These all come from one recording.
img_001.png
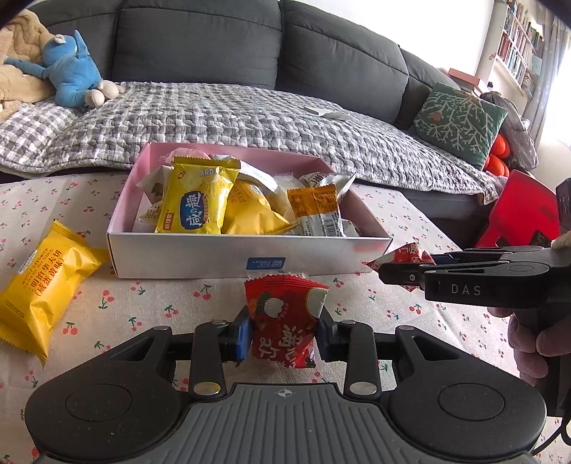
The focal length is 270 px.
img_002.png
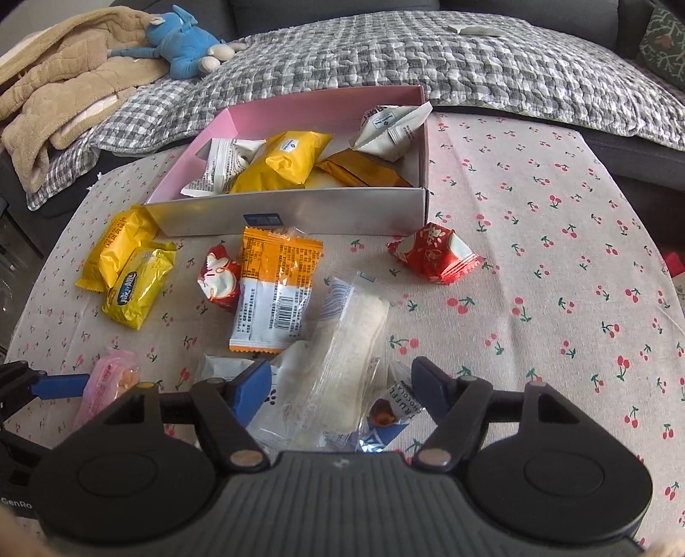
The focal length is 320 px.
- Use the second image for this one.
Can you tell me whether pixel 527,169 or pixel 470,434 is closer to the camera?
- Pixel 470,434
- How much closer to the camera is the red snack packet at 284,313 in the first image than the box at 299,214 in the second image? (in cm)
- 11.0 cm
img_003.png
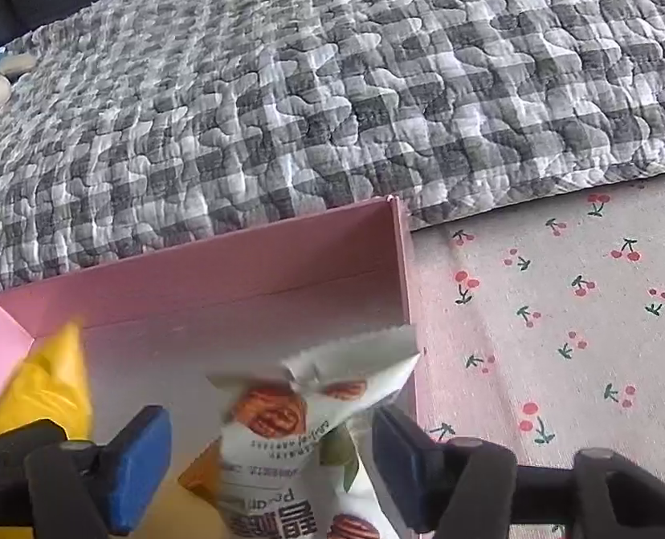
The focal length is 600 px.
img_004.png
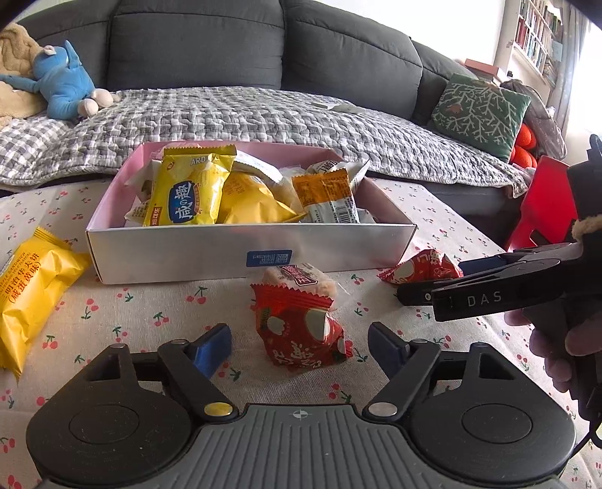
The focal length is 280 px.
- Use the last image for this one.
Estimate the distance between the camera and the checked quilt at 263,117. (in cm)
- Approximately 38.6 cm
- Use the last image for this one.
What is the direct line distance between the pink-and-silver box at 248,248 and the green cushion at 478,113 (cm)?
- Approximately 113.3 cm
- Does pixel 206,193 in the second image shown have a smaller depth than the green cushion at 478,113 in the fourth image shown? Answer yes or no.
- Yes
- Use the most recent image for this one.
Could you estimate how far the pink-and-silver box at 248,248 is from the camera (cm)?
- Approximately 18.7 cm
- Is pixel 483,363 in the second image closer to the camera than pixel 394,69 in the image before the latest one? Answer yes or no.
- Yes
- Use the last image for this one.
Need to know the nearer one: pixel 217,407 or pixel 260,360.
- Pixel 217,407
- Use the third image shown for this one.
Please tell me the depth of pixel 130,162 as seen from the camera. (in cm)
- Approximately 34.6 cm
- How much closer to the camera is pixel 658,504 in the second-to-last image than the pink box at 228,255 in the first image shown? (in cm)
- 13.1 cm
